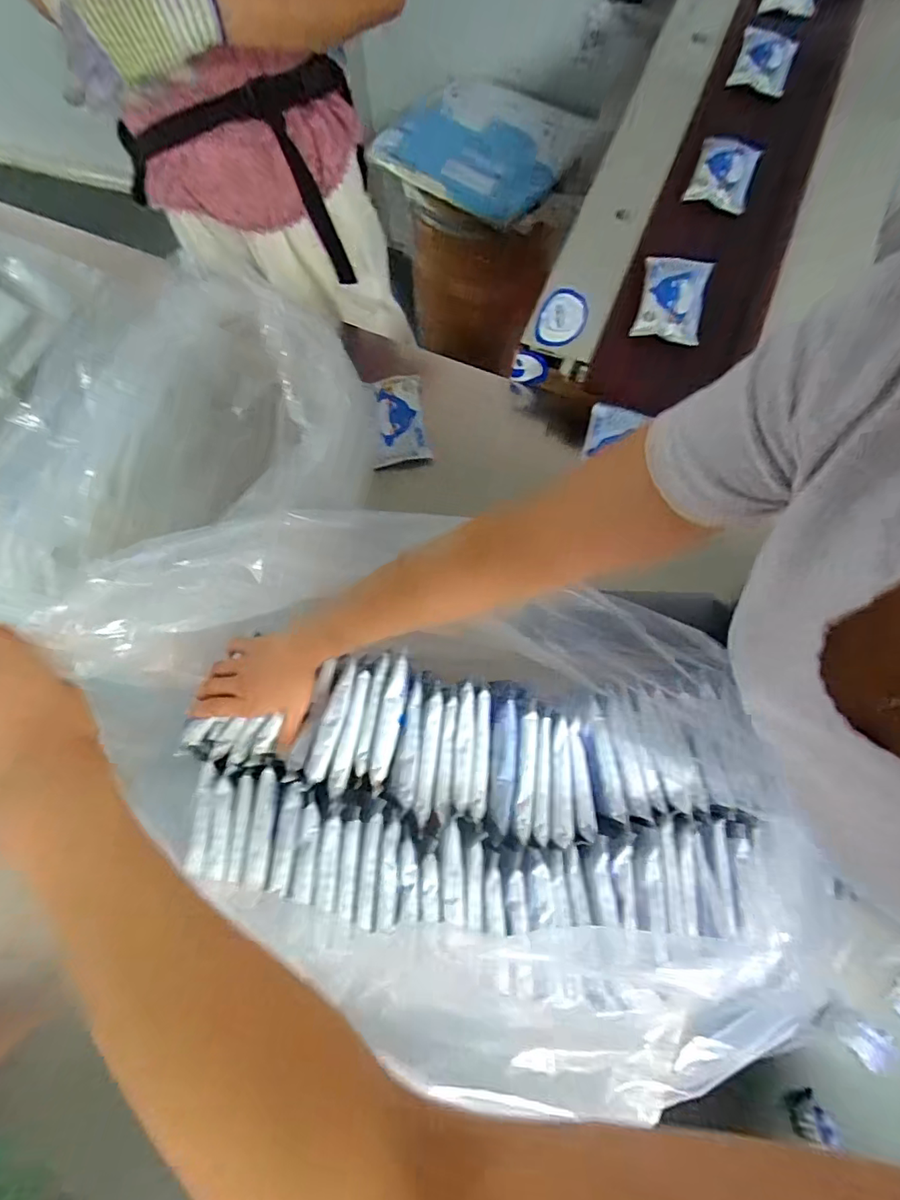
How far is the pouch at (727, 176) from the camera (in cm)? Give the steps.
Endpoints: (734, 138), (712, 209)
Physical size ≈ 11.2 cm
Size in the image = √((734 - 712)² + (209 - 138)²) = 74 px
Focal length ≈ 510 px
Depth = focal length × physical size / size in the image = 510 × 11.2 / 74 = 77.2 cm
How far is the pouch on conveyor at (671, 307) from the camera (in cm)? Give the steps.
Endpoints: (679, 258), (662, 341)
Physical size ≈ 11.8 cm
Size in the image = √((679 - 662)² + (341 - 258)²) = 85 px
Depth = focal length × physical size / size in the image = 510 × 11.8 / 85 = 70.8 cm
